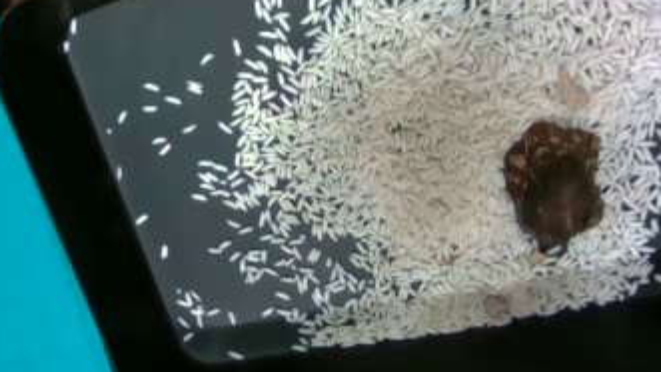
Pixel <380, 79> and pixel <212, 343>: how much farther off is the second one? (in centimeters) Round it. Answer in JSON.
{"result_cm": 5}

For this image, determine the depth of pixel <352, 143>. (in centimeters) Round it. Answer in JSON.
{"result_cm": 25}

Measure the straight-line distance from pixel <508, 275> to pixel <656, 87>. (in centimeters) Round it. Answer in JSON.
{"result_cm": 8}

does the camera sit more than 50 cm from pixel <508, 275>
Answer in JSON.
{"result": false}

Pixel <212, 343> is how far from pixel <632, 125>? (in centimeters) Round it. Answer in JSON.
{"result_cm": 19}

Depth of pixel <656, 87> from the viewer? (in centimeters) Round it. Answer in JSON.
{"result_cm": 24}

